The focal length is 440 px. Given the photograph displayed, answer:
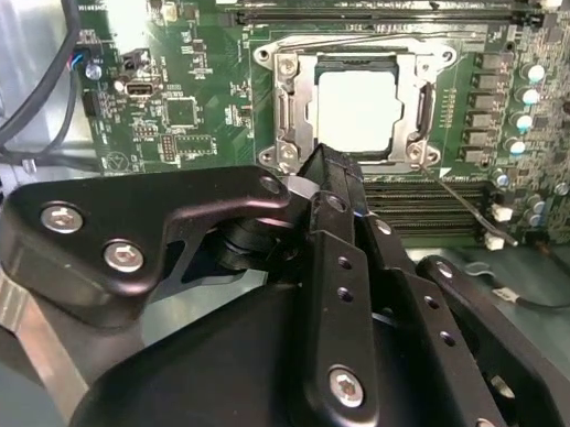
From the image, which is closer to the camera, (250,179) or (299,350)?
(299,350)

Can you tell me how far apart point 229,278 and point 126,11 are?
0.166m

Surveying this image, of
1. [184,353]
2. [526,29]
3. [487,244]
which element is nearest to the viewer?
[184,353]

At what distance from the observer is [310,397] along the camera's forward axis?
62 mm

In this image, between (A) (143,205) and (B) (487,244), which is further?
(B) (487,244)

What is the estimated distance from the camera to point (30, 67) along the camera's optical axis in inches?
9.48

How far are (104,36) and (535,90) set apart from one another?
22.4 centimetres

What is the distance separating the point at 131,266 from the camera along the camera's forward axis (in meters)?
0.073

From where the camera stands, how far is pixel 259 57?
0.223 m

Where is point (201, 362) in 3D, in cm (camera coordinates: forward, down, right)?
(6.7, 2.2, -1.3)

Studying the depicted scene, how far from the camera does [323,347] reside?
70mm

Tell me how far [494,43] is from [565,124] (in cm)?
6.6

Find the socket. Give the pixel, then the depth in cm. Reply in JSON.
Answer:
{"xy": [353, 111], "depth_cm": 22.8}

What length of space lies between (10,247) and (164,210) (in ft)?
0.089

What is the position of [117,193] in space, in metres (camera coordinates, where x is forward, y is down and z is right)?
(0.086, -0.004, -0.033)

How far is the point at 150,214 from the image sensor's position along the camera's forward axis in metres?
0.085

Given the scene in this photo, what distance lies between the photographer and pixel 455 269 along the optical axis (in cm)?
12.4

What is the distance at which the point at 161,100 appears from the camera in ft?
0.773
